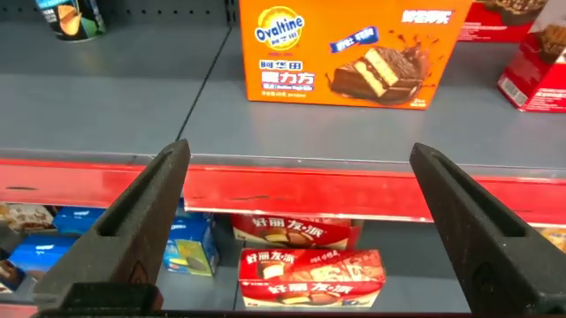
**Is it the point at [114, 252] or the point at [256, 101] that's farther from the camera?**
The point at [256, 101].

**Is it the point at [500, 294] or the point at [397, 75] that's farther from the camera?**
The point at [397, 75].

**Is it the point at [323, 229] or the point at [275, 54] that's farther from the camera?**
The point at [323, 229].

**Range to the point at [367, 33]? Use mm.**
Approximately 241 mm.

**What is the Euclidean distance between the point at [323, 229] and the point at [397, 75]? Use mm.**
Approximately 360 mm.

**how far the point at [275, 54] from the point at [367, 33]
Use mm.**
Approximately 80 mm.

